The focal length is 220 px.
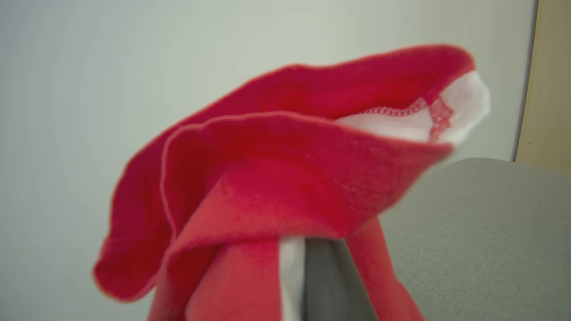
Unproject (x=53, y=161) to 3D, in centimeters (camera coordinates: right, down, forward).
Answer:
(-42.3, 0.4, 37.3)

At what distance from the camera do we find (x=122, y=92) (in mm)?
384

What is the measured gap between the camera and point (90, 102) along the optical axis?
370 millimetres

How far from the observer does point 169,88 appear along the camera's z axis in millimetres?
410

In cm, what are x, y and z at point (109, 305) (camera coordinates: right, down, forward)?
(-42.3, 35.1, 49.3)

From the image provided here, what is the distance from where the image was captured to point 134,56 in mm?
374

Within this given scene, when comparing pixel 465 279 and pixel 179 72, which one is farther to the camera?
pixel 179 72

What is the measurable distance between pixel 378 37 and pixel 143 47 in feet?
1.70

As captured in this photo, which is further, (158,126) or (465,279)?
(158,126)

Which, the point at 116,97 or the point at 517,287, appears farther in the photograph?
the point at 116,97

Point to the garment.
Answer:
(285, 178)

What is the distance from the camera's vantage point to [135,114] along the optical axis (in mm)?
402

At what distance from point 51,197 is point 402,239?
26.32 inches

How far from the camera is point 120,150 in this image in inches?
16.15

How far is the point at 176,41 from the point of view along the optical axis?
389 millimetres

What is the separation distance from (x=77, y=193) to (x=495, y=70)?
50.13 inches

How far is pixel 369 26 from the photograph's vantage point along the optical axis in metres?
0.51

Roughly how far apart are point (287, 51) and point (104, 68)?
34.3 centimetres
